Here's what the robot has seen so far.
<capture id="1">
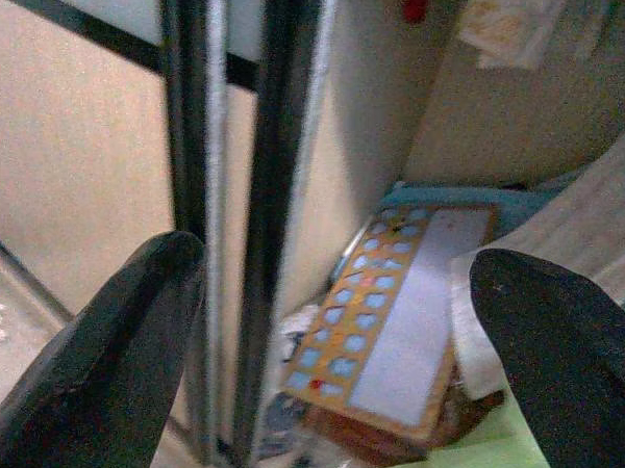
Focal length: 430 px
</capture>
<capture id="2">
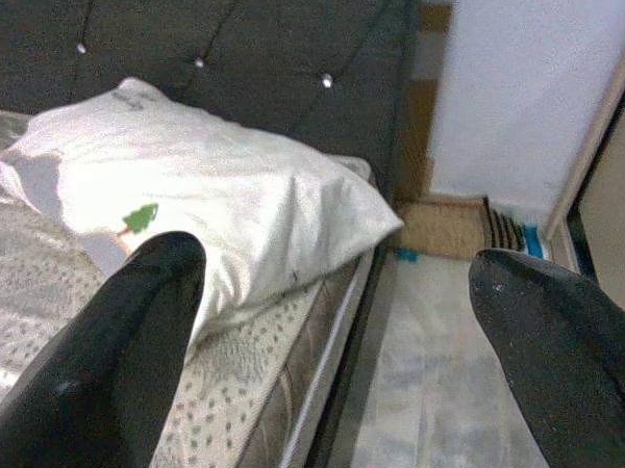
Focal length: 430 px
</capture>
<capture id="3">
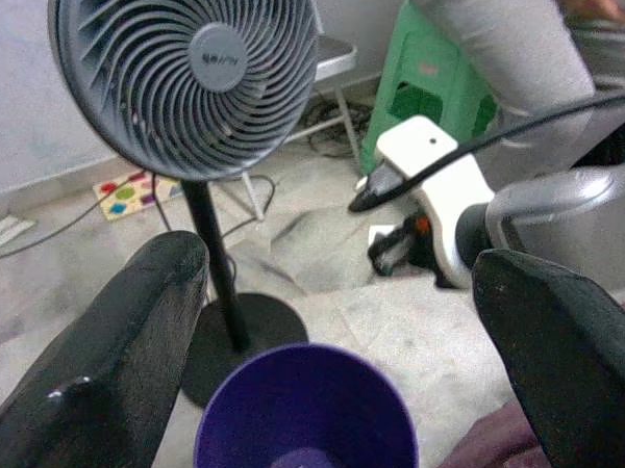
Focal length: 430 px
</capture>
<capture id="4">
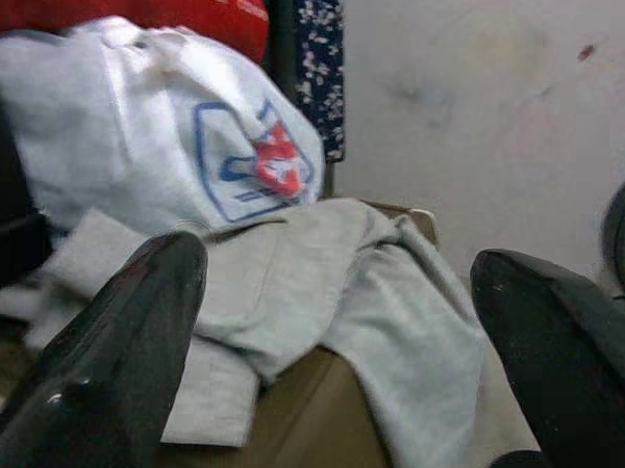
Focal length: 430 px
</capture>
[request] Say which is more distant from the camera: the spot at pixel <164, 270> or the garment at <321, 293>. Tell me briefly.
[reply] Probably the garment at <321, 293>.
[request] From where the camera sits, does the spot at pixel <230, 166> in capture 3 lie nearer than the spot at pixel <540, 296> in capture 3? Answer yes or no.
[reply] No
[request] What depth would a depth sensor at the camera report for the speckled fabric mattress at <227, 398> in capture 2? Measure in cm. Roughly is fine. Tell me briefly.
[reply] Roughly 47cm.
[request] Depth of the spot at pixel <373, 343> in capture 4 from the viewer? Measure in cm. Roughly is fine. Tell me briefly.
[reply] Roughly 28cm.
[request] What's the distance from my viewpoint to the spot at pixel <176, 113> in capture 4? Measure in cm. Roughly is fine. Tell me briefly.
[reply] It's 30cm away.
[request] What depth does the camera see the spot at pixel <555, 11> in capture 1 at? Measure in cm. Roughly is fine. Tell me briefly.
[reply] Its depth is about 40cm.
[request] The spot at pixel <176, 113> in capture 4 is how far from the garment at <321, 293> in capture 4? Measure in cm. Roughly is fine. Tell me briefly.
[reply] I get 16cm.
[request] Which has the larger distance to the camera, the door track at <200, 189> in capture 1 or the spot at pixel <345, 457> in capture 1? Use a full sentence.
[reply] The spot at pixel <345, 457> in capture 1 is the more distant one.
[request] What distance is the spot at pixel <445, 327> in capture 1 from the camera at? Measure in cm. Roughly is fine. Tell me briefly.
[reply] Close to 55cm.
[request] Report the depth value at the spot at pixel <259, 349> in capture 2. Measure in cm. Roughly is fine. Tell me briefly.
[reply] The spot at pixel <259, 349> in capture 2 sits about 52cm away.
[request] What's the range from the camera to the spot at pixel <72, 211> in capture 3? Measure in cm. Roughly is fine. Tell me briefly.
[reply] 123cm from the camera.
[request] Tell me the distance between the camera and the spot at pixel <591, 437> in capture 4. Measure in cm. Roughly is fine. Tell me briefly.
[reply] 7cm, roughly.
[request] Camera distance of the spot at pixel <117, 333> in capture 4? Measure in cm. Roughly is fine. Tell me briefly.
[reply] It's about 6cm away.
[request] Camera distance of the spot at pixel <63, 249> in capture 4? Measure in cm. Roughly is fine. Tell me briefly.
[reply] Estimated at 21cm.
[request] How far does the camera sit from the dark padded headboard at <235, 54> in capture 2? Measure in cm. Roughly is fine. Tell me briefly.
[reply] Close to 81cm.
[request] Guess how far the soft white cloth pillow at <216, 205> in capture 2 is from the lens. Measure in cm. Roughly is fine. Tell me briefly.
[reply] 52cm, roughly.
